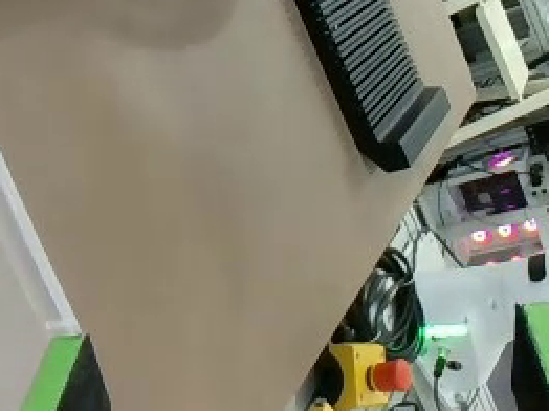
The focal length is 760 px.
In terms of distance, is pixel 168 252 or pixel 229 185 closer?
pixel 168 252

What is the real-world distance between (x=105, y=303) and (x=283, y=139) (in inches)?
10.30

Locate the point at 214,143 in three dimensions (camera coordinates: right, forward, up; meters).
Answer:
(-0.046, 0.588, 0.048)

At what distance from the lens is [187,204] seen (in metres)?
0.55

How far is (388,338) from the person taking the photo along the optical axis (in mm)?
968

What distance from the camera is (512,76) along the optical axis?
7.548 ft

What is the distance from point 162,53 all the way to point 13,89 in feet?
0.48

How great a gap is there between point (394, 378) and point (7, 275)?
0.60 meters

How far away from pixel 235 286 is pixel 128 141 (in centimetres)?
14.2

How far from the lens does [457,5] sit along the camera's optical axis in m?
2.35

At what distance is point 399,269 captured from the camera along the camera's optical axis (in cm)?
102.9

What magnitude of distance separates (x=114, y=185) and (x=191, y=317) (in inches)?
4.30

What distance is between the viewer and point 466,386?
1.09m

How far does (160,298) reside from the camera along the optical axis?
0.51 meters

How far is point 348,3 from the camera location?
0.79 metres

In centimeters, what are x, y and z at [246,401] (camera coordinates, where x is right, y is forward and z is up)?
(-2.1, 55.8, -14.7)

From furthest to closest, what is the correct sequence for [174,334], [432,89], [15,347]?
[432,89]
[174,334]
[15,347]

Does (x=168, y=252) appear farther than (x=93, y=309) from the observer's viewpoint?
Yes

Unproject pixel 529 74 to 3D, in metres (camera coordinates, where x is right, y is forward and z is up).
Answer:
(0.895, 2.538, 0.448)

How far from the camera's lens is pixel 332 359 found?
0.87 meters

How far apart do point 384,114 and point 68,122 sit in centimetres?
41.5

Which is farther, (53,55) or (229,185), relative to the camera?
(229,185)

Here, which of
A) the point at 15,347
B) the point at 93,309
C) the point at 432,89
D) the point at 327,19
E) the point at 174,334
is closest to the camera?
the point at 15,347
